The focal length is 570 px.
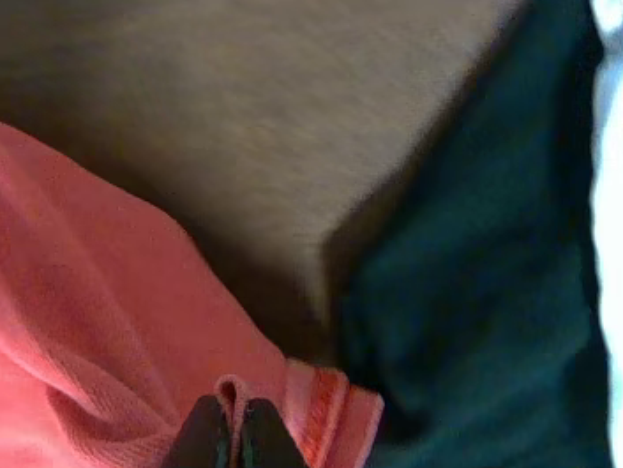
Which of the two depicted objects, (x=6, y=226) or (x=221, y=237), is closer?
(x=6, y=226)

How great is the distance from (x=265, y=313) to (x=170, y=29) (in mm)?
104

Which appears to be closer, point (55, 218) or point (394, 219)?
point (55, 218)

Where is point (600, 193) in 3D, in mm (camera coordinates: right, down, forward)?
(80, -12, 172)

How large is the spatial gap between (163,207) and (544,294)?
0.414 feet

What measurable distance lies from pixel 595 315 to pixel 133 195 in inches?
6.01

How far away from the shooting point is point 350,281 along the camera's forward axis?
0.645 ft

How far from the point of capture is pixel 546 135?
0.18 metres

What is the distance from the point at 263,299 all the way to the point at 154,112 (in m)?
0.08

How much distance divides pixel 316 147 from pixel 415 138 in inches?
1.25

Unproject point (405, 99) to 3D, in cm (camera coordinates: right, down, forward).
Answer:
(2.9, -4.3, 18.8)

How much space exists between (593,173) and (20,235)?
0.17m

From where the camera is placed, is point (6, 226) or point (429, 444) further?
point (429, 444)

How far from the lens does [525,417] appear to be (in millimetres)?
194

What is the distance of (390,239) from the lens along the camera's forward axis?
0.19 meters

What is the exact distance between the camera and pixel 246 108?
19.0cm

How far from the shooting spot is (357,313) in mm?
193

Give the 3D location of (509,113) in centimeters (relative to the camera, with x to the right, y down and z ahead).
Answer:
(5.9, -3.7, 18.2)

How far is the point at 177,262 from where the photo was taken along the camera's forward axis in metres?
0.18

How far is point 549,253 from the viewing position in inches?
7.24

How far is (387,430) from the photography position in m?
0.19
